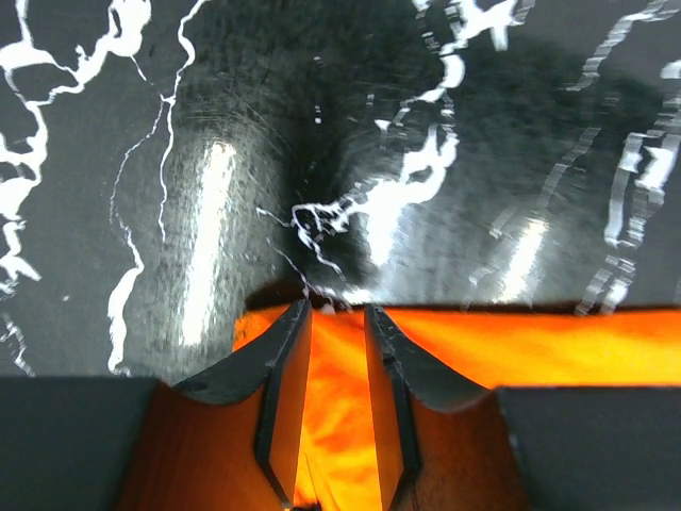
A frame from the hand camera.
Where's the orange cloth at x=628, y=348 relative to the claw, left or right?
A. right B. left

A

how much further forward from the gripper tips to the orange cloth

0.6 centimeters

